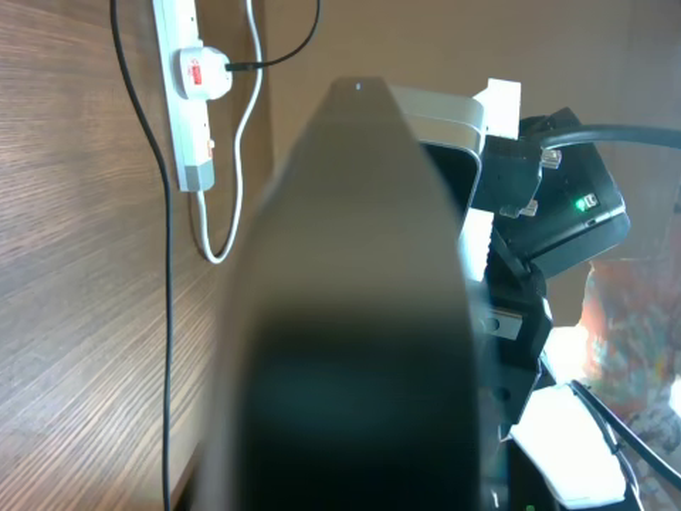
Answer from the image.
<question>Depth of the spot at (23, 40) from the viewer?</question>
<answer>292 millimeters, roughly.</answer>
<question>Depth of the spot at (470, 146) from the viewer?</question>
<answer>113 millimeters, roughly.</answer>
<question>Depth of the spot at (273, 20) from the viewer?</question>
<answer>825 millimeters, roughly.</answer>
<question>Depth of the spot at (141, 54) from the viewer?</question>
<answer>424 millimeters, roughly.</answer>
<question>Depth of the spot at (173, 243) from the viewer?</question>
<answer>497 millimeters, roughly.</answer>
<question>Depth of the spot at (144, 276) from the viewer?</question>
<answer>441 millimeters, roughly.</answer>
